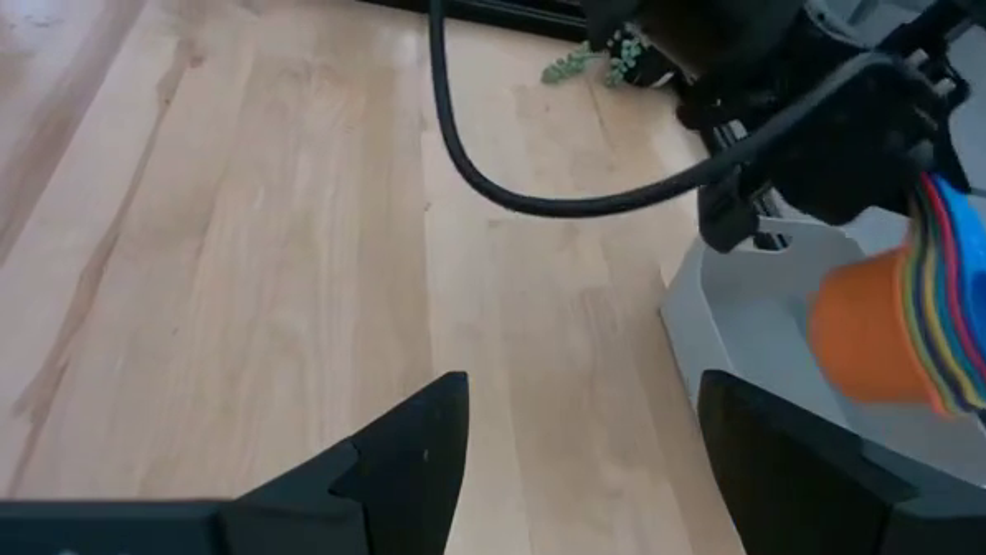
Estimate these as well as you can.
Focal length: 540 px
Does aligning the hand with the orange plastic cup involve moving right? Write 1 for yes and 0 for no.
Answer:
1
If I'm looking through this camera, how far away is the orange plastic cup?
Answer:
Around 261 millimeters.
